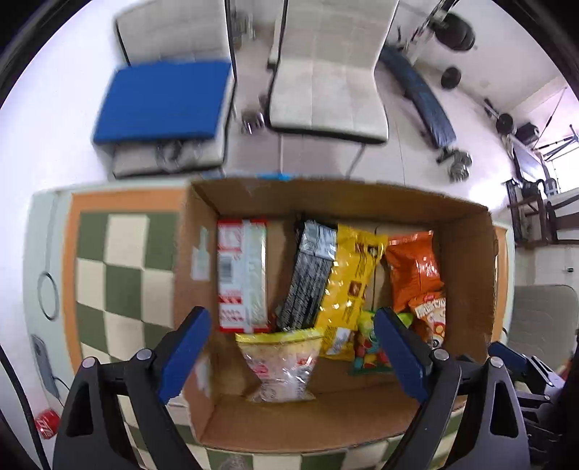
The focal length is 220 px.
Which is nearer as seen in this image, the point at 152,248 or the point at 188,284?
the point at 188,284

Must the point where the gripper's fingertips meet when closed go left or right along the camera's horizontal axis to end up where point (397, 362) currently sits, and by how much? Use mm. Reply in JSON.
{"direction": "right", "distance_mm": 47}

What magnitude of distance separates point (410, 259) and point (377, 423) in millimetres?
189

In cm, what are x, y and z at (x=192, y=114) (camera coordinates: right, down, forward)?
(-28.4, -38.5, 51.3)

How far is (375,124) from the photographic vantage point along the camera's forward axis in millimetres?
627

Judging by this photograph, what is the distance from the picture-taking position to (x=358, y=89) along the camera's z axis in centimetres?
65.1

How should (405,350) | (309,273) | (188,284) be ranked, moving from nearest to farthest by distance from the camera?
(405,350) < (188,284) < (309,273)

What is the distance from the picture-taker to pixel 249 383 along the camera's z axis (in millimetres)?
232

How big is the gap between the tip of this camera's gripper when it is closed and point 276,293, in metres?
0.113

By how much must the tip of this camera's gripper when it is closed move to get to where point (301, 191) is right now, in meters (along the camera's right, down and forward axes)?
(0.009, -0.080, 0.046)

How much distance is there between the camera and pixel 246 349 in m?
0.190

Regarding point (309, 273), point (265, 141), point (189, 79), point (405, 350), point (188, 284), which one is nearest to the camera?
point (405, 350)

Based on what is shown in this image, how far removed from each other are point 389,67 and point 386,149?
2.152ft

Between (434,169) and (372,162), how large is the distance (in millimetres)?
445

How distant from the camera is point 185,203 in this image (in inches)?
5.85

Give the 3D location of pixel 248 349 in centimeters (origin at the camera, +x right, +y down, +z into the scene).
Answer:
(-3.9, 9.5, 19.0)

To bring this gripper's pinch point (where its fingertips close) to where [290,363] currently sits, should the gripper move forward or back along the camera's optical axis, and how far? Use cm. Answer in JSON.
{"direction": "forward", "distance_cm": 6.4}

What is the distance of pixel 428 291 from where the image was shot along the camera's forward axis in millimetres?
230

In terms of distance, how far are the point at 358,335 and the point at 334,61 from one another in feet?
3.146

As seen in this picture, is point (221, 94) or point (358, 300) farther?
point (221, 94)

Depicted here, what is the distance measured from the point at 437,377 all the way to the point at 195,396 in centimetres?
18.6

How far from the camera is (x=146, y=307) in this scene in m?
0.236

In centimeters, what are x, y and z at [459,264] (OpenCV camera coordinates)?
(22.3, 2.2, 23.2)

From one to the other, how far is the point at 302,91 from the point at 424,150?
898mm

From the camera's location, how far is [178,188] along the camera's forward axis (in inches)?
10.06

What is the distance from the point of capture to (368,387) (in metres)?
0.242

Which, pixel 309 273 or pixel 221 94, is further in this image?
pixel 221 94
